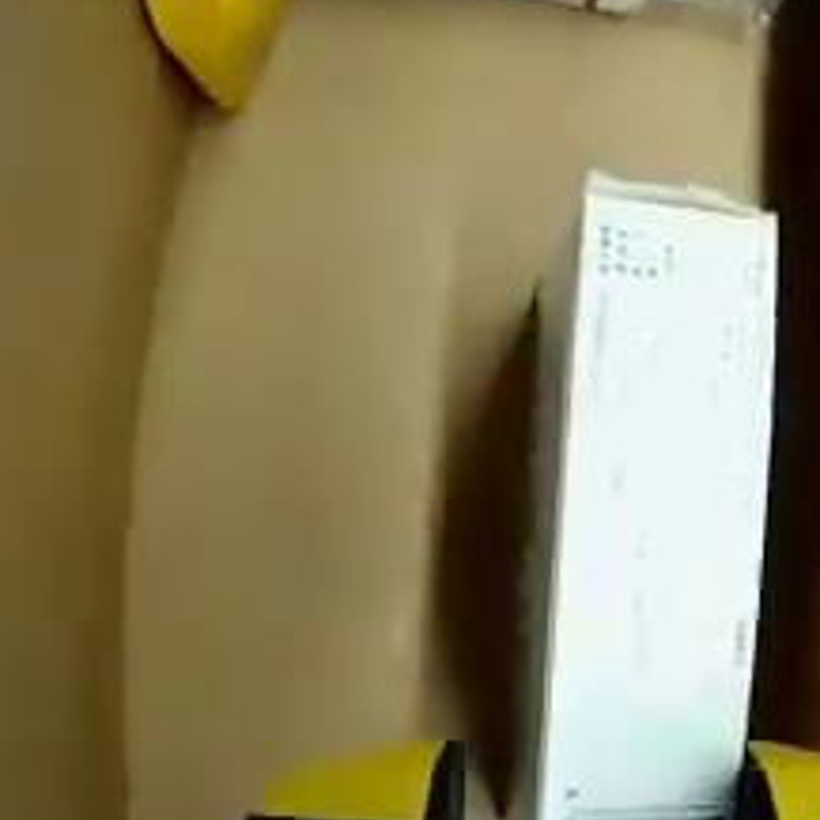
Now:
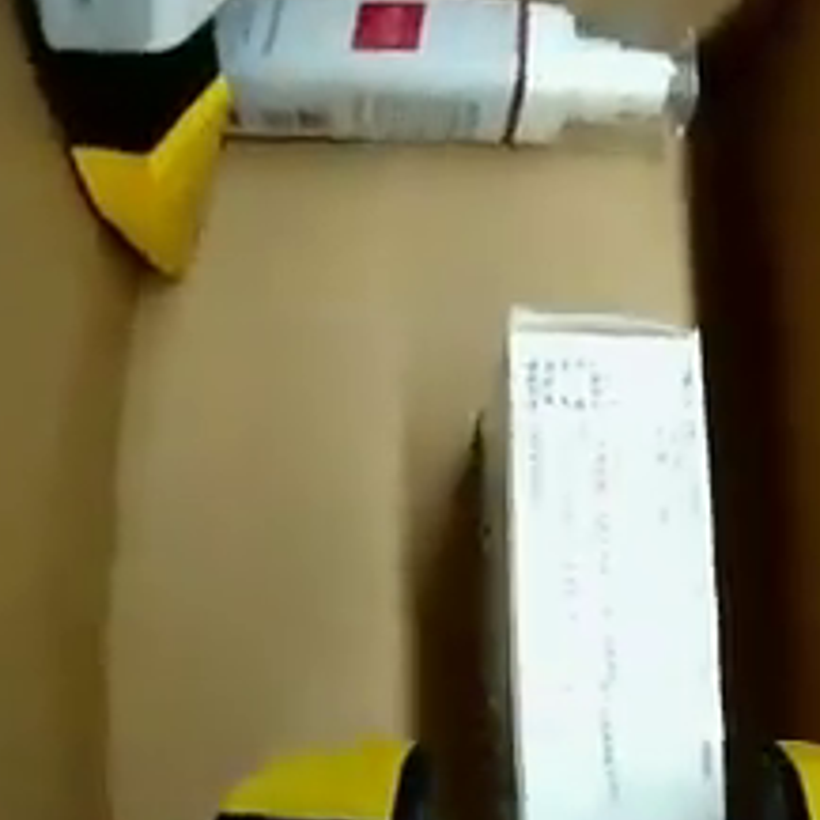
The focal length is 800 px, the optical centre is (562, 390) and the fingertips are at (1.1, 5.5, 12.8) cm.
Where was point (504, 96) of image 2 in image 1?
out of view
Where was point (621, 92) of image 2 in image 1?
out of view
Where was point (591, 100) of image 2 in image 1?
out of view
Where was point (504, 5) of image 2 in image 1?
out of view
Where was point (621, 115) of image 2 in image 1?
out of view
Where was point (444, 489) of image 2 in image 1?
[493, 355]
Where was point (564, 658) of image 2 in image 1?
[605, 536]
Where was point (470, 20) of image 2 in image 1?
out of view
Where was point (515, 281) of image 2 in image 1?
[585, 147]
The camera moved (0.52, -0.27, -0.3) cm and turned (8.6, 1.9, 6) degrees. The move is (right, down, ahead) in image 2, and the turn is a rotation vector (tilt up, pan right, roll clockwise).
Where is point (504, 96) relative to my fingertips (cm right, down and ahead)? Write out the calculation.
Match in image 1: out of view, so can't triangulate
Depth by eye ≈ 16.8 cm
Right of the camera ≈ -1.3 cm
Down from the camera ≈ -6.5 cm
From the fingertips = (right, down, depth) − fingertips = (-1.3, -6.5, 16.8) − (1.1, 5.5, 12.8) = (-2.4, -12.0, 4.0) cm
Between the fingers? no
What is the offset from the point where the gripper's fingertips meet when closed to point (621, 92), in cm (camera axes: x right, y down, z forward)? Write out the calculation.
Match in image 1: out of view, so can't triangulate
Depth by eye ≈ 17.6 cm
Right of the camera ≈ 1.4 cm
Down from the camera ≈ -6.9 cm
From the fingertips = (right, down, depth) − fingertips = (1.4, -6.9, 17.6) − (1.1, 5.5, 12.8) = (0.3, -12.4, 4.8) cm
Between the fingers? no
